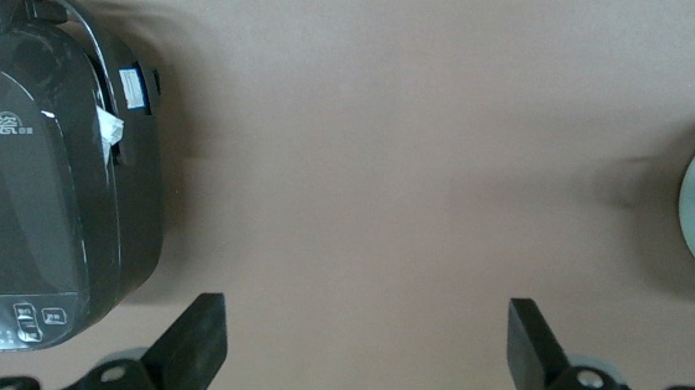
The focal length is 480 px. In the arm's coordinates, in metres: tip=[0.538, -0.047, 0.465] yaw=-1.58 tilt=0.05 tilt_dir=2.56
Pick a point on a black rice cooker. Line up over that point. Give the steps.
Black rice cooker: at (67, 199)
Spot straight below the gripper: (400, 143)
Error right in the picture ≈ -0.320 m
Error up in the picture ≈ -0.026 m
Picture right, in the arm's axes = (cos(yaw), sin(yaw)) = (cos(-1.58), sin(-1.58)) = (-0.009, -1.000)
Picture up, in the arm's axes = (-sin(yaw), cos(yaw)) = (1.000, -0.009)
Move = error right × picture right + error up × picture up = -0.320 × (-0.009, -1.000) + (-0.026) × (1.000, -0.009) = (-0.023, 0.320) m
Goal = tip + move = (0.538, -0.047) + (-0.023, 0.320) = (0.515, 0.273) m
Length of the move = √((-0.023)² + 0.320²) = 0.321 m
Lined up before the move (within 0.02 m)? 0.321 ≥ 0.02, so no
